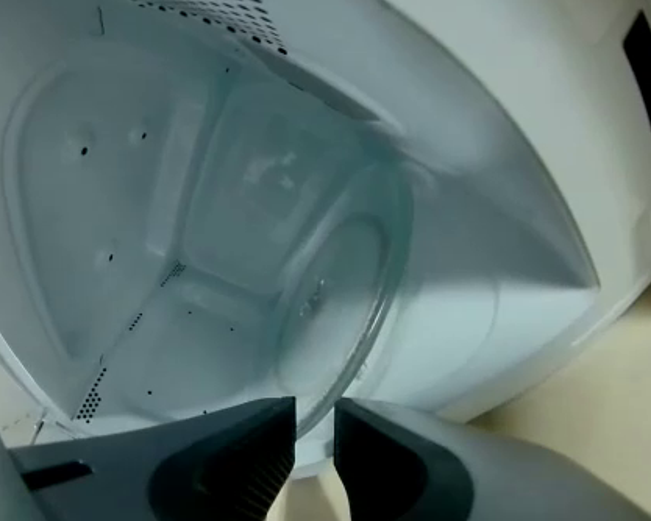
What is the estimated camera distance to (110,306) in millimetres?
177

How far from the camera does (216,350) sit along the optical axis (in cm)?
27.7

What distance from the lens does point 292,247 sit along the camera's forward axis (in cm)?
31.9

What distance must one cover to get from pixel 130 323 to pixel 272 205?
223mm

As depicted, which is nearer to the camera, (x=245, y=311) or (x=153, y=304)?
(x=153, y=304)

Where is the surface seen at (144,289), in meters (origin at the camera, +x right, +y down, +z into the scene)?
(-0.223, 0.032, 0.244)

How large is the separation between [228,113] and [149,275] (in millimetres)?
212

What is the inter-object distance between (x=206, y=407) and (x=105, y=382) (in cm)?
11.0

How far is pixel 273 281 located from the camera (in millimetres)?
346

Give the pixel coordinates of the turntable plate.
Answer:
(341, 284)

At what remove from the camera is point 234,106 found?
0.218 m

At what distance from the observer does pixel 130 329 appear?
217 mm

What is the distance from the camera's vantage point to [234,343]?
29.8cm

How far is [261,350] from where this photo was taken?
294 mm

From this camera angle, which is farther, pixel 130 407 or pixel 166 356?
pixel 166 356

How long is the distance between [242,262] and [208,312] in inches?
3.44

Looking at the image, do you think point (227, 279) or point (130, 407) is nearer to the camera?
point (130, 407)

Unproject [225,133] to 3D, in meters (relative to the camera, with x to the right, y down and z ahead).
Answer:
(-0.107, -0.141, 0.232)
